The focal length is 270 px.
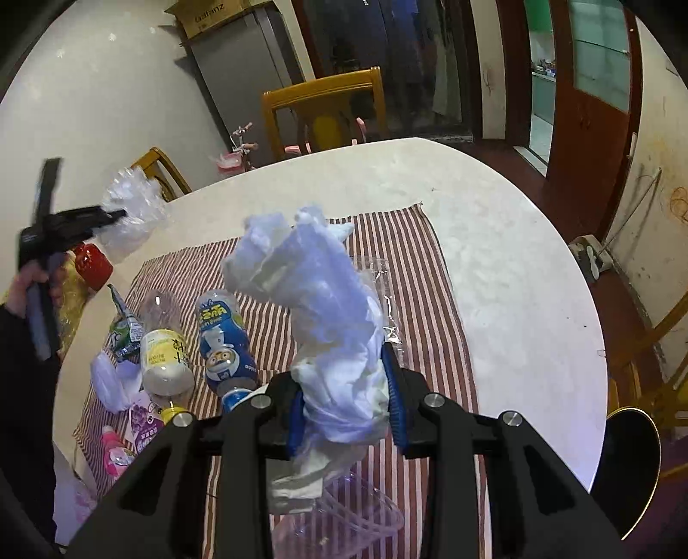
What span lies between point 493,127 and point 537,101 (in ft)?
4.602

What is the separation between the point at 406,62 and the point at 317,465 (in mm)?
2839

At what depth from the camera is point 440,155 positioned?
1.597 ft

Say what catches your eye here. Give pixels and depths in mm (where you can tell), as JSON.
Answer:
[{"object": "striped cloth", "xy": [413, 266], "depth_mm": 303}, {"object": "wrapper", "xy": [125, 327], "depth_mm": 267}, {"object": "capped bottle", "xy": [93, 262]}, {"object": "table", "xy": [516, 258], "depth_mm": 277}]

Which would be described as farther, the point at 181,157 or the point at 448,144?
the point at 448,144

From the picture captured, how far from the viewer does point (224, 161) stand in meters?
1.347

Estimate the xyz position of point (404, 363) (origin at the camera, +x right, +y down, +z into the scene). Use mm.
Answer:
(51, 72, 231)

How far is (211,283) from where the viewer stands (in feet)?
1.202

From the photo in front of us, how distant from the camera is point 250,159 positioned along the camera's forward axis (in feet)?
4.730

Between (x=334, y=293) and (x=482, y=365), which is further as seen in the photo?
(x=482, y=365)

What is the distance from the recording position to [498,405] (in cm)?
18.3

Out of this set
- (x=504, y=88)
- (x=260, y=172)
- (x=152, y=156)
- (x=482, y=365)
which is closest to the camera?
(x=482, y=365)

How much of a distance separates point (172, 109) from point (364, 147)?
4.566 ft

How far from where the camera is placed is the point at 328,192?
18.05 inches

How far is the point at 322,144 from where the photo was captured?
785mm

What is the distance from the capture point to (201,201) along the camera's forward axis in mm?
613

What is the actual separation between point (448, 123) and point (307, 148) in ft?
7.565

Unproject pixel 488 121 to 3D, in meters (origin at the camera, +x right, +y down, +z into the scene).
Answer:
(1.396, -1.639, 1.991)
